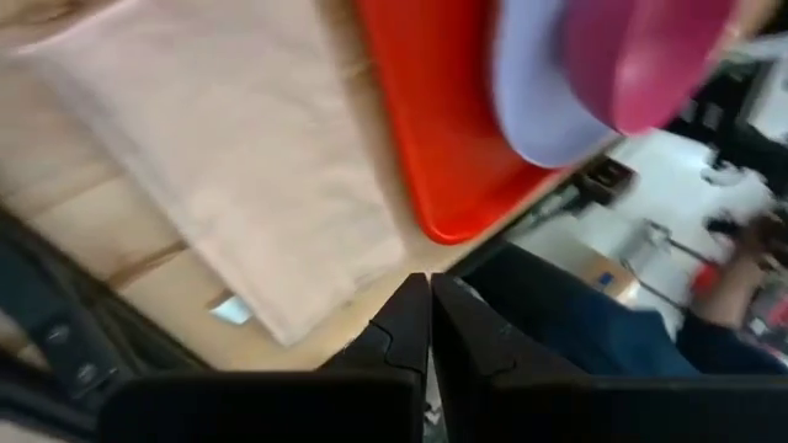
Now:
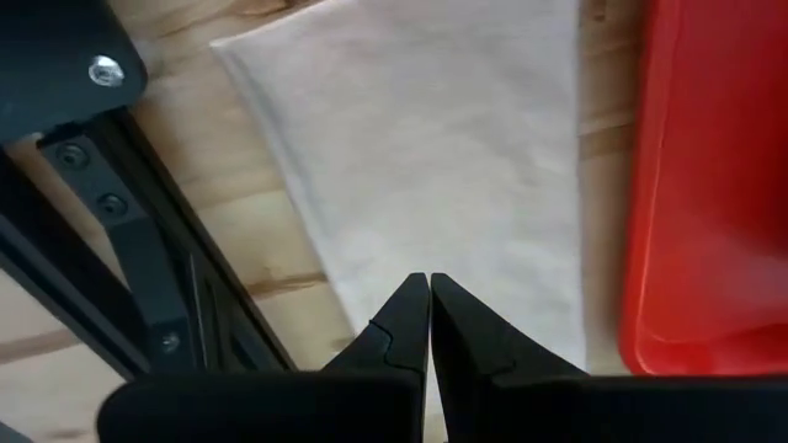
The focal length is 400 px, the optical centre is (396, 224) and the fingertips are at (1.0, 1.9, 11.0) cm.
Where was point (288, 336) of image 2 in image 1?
[163, 313]
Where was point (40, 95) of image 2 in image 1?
out of view
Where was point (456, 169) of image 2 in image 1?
[263, 123]
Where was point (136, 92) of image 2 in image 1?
out of view
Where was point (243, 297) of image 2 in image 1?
[109, 290]
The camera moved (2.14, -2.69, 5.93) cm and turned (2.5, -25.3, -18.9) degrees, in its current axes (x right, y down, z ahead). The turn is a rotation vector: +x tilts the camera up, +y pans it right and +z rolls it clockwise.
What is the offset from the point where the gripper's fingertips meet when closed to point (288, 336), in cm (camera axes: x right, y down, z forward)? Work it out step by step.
In image 1: (163, 313)
Lens distortion: small
Corrected for the turn = (163, 313) rotated by (-2.5, 25.3, 18.9) degrees = (342, 274)
Shift in y = 274 - 336 = -62 px
Pixels from centre = 274 - 224 = 50 px
Depth = (focal length * move down - pixels from centre * move ahead) / shift = (400 * (-2.69) - 50 * 5.93) / (-62) = (-1076 - 296.5) / (-62) = -1372.5 / (-62) = 22.1 cm
Right of the camera = (x - centre x) * depth / focal length = (288 - 396) * 22.1 / 400 = -6.0 cm
Down from the camera = (y - centre y) * depth / focal length = (336 - 224) * 22.1 / 400 = 6.2 cm
From the fingertips = (right, down, depth) - fingertips = (-6.0, 6.2, 22.1) - (1.0, 1.9, 11.0) = (-7.0, 4.3, 11.1) cm
Between the fingers? no
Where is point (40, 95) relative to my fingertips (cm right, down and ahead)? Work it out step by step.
In image 1: out of view, so can't triangulate
Estimated depth ≈ 11.9 cm
Right of the camera ≈ -10.8 cm
Down from the camera ≈ -3.9 cm
From the fingertips = (right, down, depth) - fingertips = (-10.8, -3.9, 11.9) - (1.0, 1.9, 11.0) = (-11.8, -5.8, 0.9) cm
Between the fingers? no
